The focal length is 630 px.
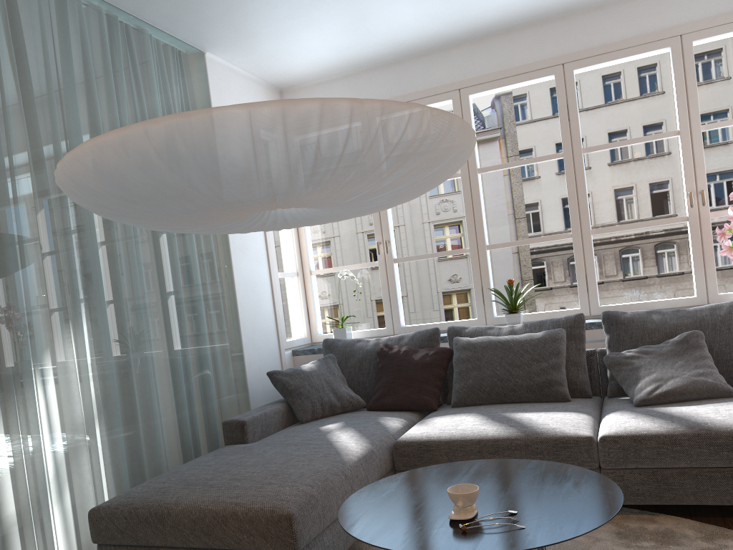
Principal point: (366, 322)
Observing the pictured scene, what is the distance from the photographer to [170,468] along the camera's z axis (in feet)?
11.0

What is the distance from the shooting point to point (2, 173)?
259 cm

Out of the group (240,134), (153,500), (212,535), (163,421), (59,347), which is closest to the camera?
(240,134)

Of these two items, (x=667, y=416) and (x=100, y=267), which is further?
(x=100, y=267)

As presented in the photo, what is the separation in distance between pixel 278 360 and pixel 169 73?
1962mm

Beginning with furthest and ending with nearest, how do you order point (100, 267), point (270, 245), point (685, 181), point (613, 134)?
point (613, 134) > point (270, 245) > point (685, 181) > point (100, 267)

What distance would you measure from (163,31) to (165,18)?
15 cm

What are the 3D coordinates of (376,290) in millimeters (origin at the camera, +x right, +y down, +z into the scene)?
(1064, -3303, 64907)

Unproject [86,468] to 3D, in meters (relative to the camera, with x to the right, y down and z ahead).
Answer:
(-1.26, 0.65, 2.84)

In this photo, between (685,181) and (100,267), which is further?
(685,181)

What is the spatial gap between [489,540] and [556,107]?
60357mm

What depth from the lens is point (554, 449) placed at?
2817 mm

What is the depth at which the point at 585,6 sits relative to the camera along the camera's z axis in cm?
401

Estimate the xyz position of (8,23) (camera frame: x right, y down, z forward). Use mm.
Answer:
(-1521, -1270, 2693)

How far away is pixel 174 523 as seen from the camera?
2.40 m

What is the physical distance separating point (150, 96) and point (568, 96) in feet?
8.47

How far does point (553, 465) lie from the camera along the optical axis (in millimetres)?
2162

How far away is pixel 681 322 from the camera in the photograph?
3384mm

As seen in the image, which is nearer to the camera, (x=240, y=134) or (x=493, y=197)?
(x=240, y=134)

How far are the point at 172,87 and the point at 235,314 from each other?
1390mm

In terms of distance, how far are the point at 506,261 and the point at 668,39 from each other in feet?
185

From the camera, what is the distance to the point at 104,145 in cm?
171

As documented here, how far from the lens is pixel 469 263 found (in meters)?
60.6
